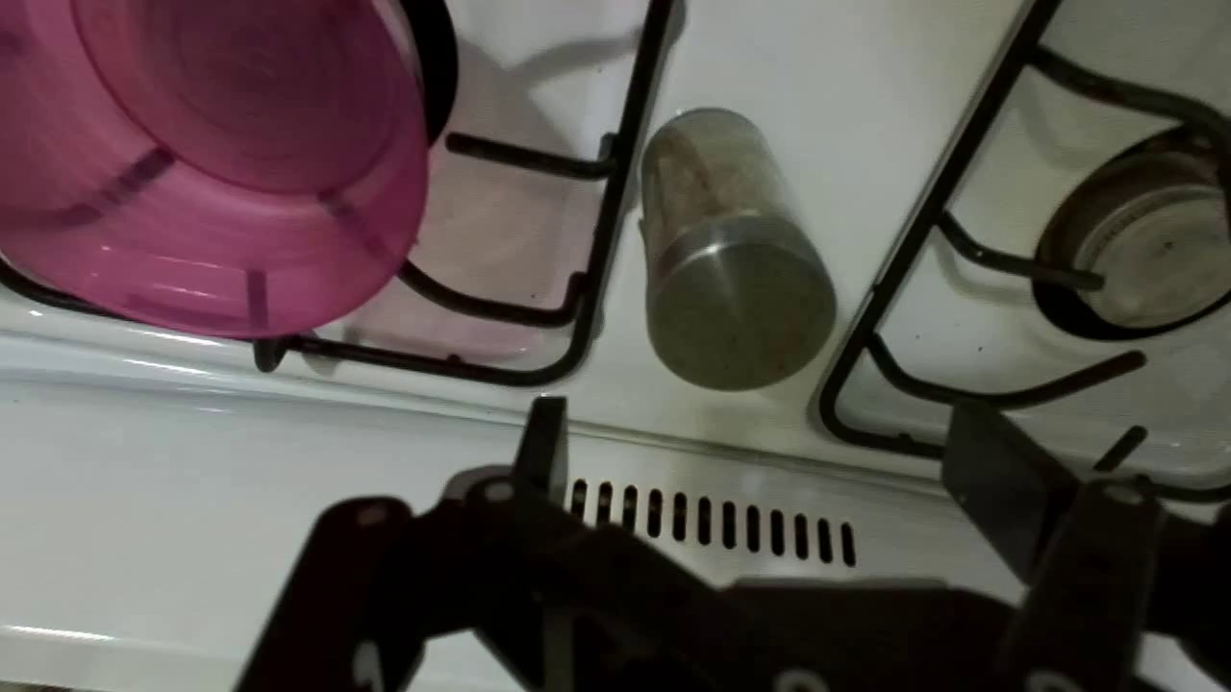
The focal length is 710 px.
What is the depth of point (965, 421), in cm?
15.1
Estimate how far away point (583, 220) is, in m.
0.27
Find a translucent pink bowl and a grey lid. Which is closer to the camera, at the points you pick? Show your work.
Translucent pink bowl: at (215, 137), depth ≈ 20.3 cm
Grey lid: at (741, 296), depth ≈ 16.4 cm
Depths: 16.4 < 20.3
Closer: grey lid
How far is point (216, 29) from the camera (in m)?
0.19
